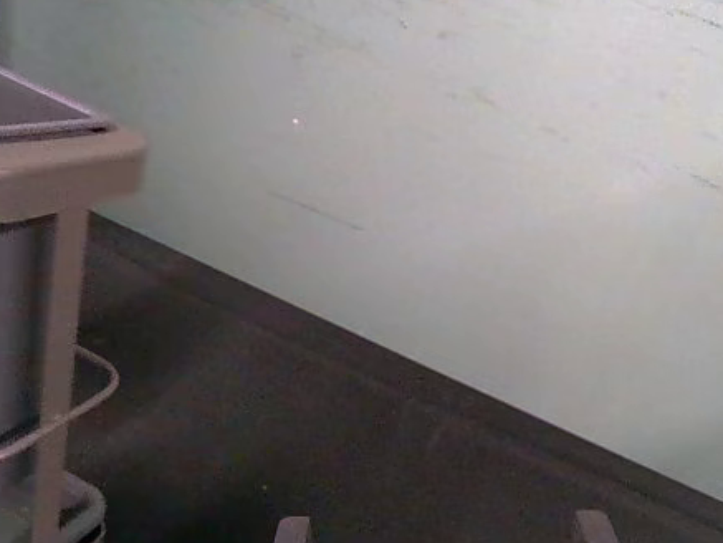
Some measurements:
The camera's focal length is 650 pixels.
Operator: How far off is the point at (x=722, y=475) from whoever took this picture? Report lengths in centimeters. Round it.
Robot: ~69 cm
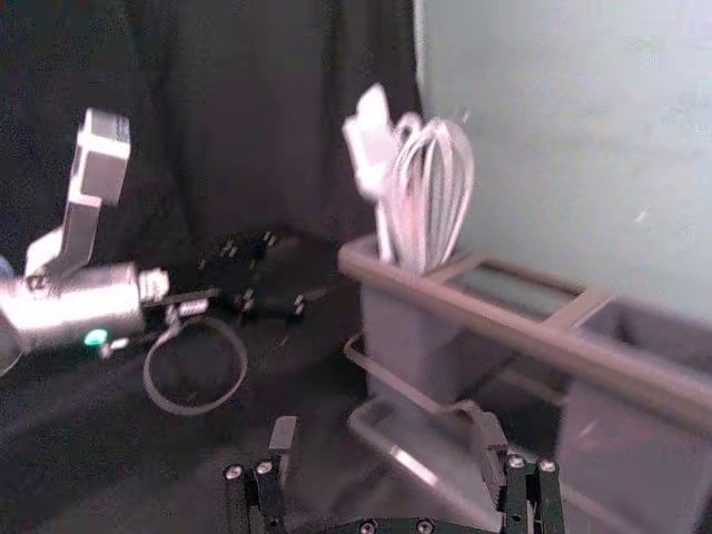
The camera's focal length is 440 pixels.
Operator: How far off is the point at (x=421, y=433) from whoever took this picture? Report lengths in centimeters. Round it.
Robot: ~35 cm
